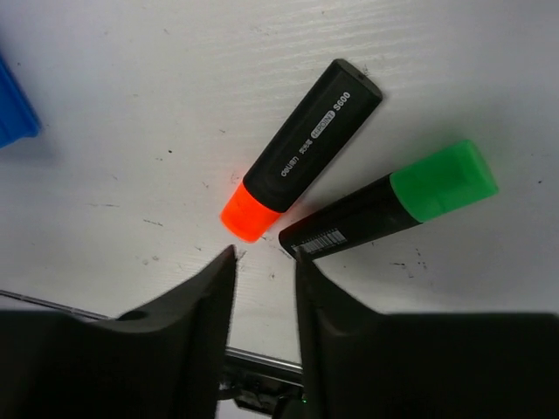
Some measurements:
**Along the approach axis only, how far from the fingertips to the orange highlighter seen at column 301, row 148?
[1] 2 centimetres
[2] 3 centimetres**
[2] 3 centimetres

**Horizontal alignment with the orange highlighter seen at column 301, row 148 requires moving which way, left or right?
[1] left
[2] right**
[2] right

